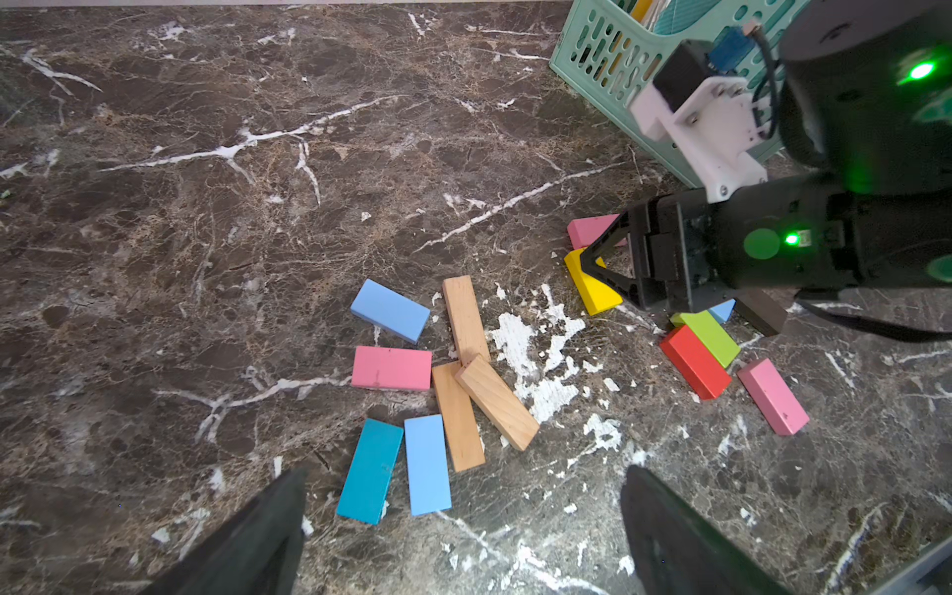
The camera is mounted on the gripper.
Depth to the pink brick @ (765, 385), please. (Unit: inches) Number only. 12.3
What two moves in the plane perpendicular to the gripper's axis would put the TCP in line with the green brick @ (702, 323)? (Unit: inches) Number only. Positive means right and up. 9.0, -3.1
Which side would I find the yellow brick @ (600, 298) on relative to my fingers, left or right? right
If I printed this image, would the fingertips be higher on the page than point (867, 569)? yes
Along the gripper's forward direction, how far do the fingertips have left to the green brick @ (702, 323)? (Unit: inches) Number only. 8.4
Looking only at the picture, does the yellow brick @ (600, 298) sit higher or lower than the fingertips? higher
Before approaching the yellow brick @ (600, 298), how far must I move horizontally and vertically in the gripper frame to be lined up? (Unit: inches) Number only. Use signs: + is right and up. 5.0, -2.2
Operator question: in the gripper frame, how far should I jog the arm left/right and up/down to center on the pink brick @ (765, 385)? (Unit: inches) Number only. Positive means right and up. 11.1, -4.9
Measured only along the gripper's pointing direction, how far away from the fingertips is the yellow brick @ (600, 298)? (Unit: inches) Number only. 8.4
